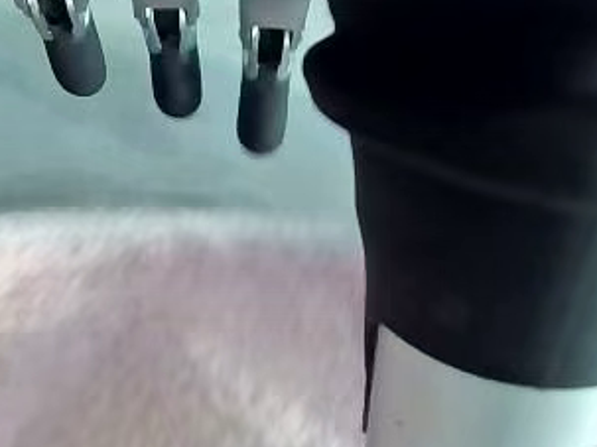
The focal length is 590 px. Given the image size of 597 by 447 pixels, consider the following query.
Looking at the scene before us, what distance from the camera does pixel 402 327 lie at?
7.6 centimetres

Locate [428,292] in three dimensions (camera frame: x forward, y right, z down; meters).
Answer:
(0.071, 0.015, 0.008)

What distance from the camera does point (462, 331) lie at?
0.07m

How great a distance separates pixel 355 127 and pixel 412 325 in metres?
0.03

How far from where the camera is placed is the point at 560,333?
0.07 meters

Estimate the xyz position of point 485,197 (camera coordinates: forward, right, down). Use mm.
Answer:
(63, 20, -3)

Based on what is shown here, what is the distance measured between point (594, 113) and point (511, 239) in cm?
1.5

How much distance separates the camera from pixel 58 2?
0.14 m

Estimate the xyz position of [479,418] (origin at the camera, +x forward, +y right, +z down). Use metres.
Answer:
(0.072, 0.021, 0.023)

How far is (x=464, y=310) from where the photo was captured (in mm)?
69

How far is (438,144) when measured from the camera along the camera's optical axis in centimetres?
6.2

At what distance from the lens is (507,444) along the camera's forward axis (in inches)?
2.87

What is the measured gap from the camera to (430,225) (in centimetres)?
6.8

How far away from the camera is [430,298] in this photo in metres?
0.07
